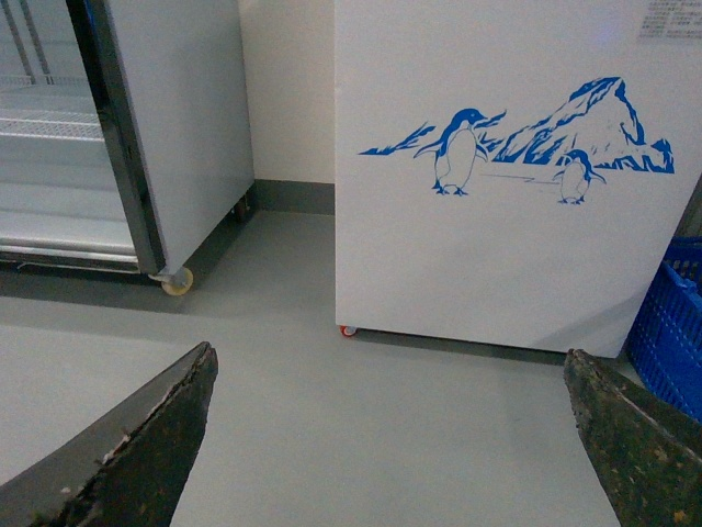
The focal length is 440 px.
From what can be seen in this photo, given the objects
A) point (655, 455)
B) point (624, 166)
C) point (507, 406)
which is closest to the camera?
point (655, 455)

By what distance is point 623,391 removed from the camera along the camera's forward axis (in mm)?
81

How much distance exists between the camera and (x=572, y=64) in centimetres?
52.4

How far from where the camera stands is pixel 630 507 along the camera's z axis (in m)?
0.079

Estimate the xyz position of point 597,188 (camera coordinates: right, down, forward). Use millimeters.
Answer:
(339, -112, 597)

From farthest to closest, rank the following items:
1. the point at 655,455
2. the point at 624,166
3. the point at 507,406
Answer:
the point at 507,406 → the point at 624,166 → the point at 655,455

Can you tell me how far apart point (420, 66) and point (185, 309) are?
0.680 meters

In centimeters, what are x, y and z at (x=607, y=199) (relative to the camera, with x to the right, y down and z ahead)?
(35.5, -9.8, 60.2)

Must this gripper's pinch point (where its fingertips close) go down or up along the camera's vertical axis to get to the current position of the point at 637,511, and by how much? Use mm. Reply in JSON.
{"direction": "down", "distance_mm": 22}

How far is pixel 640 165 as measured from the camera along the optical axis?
0.571 metres

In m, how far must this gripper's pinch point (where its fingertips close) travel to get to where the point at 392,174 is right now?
0.557

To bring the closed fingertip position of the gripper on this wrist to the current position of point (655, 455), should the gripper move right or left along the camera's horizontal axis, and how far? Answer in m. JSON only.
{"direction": "right", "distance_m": 0.043}

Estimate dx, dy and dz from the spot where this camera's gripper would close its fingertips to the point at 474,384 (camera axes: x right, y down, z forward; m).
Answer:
(0.218, 0.189, 0.699)

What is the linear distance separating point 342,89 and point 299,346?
1.573ft

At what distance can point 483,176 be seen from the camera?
0.611 metres

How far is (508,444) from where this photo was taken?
2.238 ft

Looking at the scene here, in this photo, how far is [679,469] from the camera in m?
0.069

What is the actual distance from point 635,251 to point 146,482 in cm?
72.6

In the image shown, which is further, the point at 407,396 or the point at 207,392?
the point at 407,396

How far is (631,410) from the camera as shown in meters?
0.078

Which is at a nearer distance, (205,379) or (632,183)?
(205,379)

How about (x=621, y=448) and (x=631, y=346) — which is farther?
(x=631, y=346)

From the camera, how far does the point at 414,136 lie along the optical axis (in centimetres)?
60.5

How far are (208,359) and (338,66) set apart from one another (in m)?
0.553

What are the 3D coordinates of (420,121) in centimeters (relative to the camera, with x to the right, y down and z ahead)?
(9.5, -20.2, 59.3)

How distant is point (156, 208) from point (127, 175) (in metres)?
0.076

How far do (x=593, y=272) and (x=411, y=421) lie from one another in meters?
0.369
